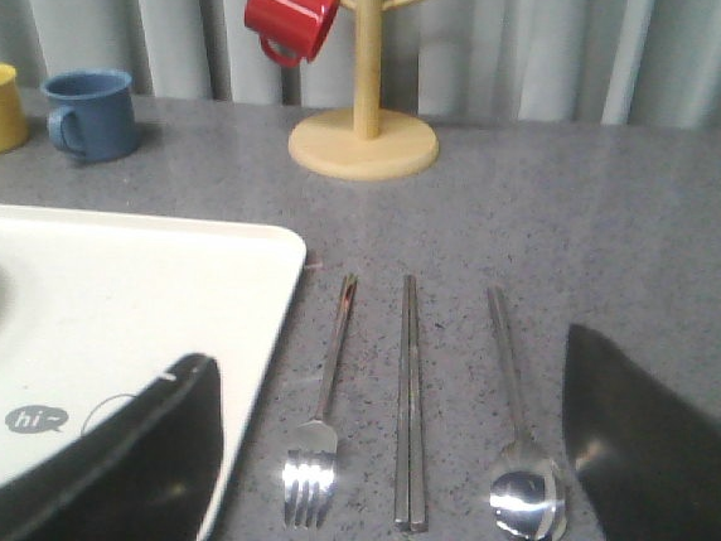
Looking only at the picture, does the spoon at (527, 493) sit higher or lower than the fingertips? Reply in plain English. In the picture, the spoon at (527, 493) appears lower than the fingertips.
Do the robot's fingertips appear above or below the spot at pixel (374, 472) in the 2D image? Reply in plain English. The robot's fingertips appear above the spot at pixel (374, 472) in the 2D image.
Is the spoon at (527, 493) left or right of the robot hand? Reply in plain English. Measured against the claw, the spoon at (527, 493) lies right.
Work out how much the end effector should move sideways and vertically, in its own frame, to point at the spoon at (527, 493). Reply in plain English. The alignment correction needed for the spoon at (527, 493) in the gripper's frame is 64 mm to the right and 155 mm down.
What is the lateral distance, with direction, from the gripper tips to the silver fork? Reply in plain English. Lining my fingers up with the silver fork takes a sideways move of 41 mm to the left.
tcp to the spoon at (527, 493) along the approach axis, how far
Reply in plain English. The approach depth from the fingertips to the spoon at (527, 493) is about 138 mm.
